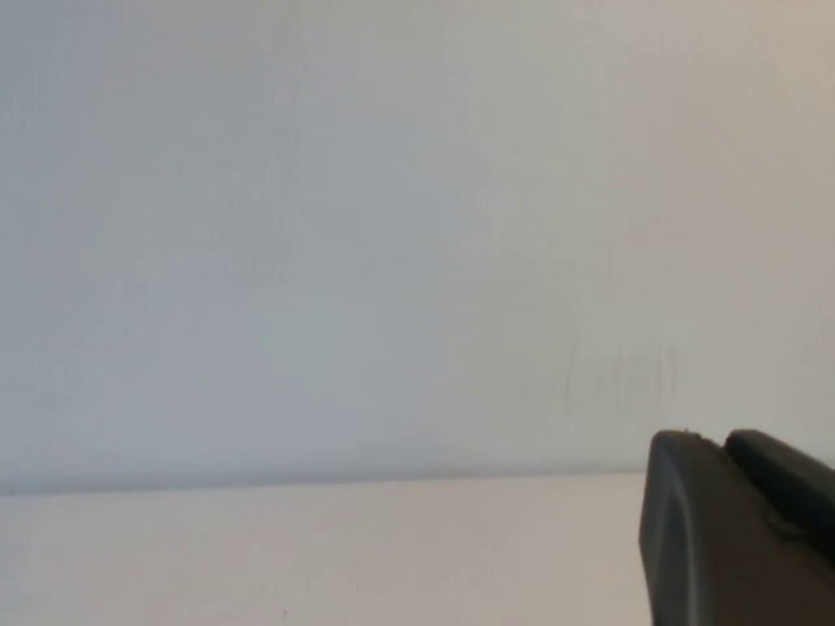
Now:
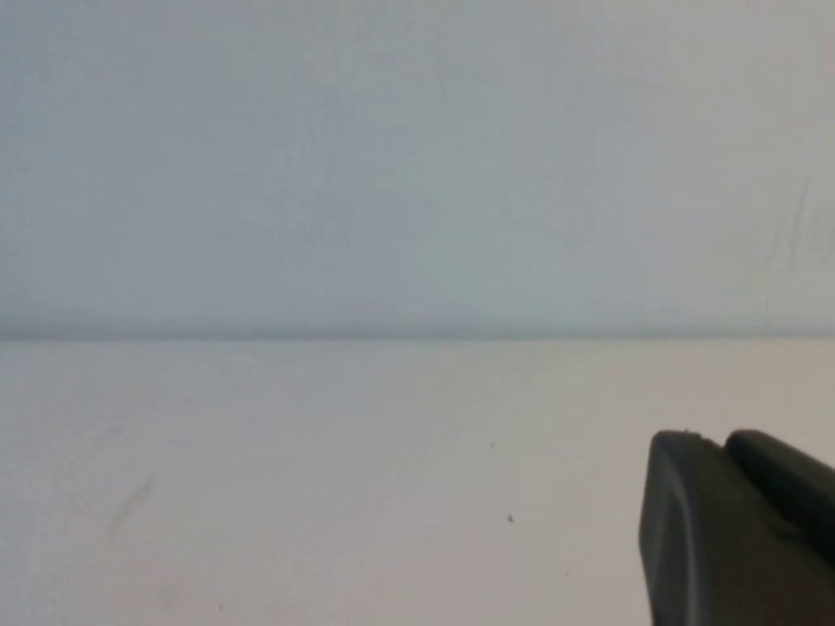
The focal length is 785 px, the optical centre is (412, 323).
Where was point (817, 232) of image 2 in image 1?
[593, 411]
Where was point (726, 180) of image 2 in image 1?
[515, 366]
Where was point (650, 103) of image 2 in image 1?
[447, 299]
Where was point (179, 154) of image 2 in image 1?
out of view
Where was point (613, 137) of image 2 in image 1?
[416, 327]
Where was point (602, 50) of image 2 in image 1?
[403, 252]
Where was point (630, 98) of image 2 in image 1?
[430, 294]
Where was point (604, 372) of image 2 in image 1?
[410, 552]
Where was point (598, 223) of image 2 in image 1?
[404, 402]
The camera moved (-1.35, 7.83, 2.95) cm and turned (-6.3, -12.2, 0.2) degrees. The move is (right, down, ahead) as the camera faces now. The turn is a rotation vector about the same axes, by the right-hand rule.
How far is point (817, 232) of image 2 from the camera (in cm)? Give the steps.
Same point in image 1: (593, 411)
Lens distortion: small
Without the rotation = (593, 411) rotated by (6.3, 12.2, -0.2) degrees = (780, 326)
Disparity in y = 326 − 232 = 94 px
Pixels from centre = 326 − 323 = 3 px
Depth = (focal length × move down − pixels from centre × move ahead) ÷ disparity = (785 × 7.83 − 3 × 2.95) ÷ 94 = (6146.55 − 8.85) ÷ 94 = 6137.7 ÷ 94 = 65.3 cm
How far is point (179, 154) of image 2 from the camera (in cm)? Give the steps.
Same point in image 1: out of view, so can't triangulate
Estimated depth ≈ 66.5 cm
